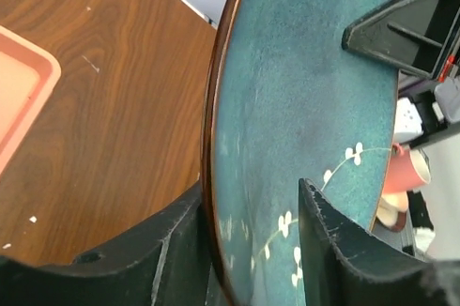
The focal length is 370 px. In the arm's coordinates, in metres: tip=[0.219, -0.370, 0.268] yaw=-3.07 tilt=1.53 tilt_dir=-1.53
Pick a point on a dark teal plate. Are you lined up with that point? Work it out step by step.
Dark teal plate: pixel (299, 108)
Going straight down, the gripper lands at: (33, 297)
Gap right in the picture: about 0.022 m
Gap up in the picture: about 0.050 m
Picture right, in the arm's axes = (cos(yaw), sin(yaw)) = (cos(-3.07), sin(-3.07)) = (-0.997, -0.072)
Picture up, in the arm's axes = (-sin(yaw), cos(yaw)) = (0.072, -0.997)
Move = gap right * picture right + gap up * picture up = 0.022 * (-0.997, -0.072) + 0.050 * (0.072, -0.997) = (-0.018, -0.051) m
Target = tip + move = (0.219, -0.370) + (-0.018, -0.051) = (0.201, -0.421) m
Distance to move = sqrt((-0.018)^2 + (-0.051)^2) = 0.054 m
Lined up (within 0.02 m)? 0.054 >= 0.02, so no
